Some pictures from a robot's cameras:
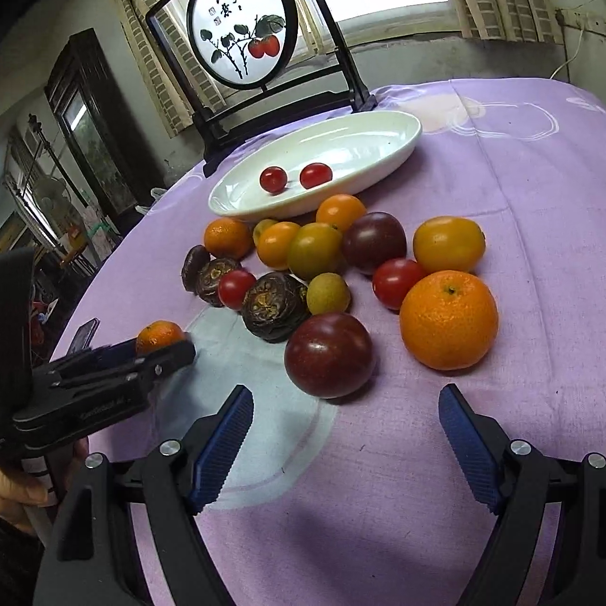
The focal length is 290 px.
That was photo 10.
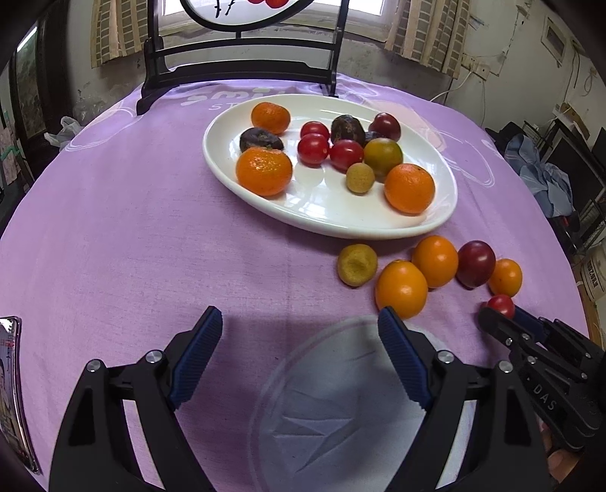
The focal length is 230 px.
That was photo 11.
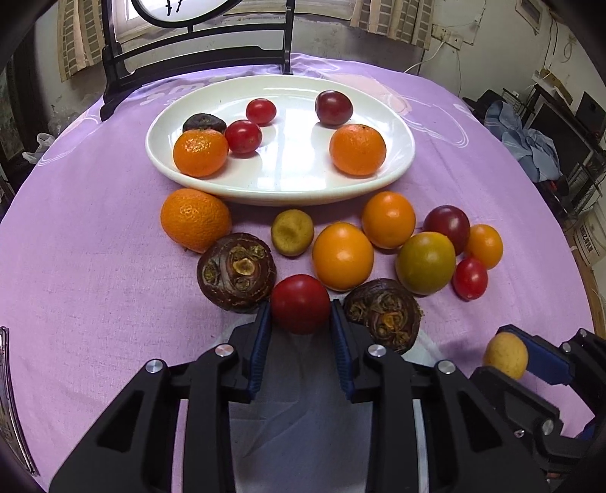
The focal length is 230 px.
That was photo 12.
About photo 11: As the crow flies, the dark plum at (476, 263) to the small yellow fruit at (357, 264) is 105 millimetres.
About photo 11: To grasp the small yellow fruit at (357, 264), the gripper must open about 26 millimetres.
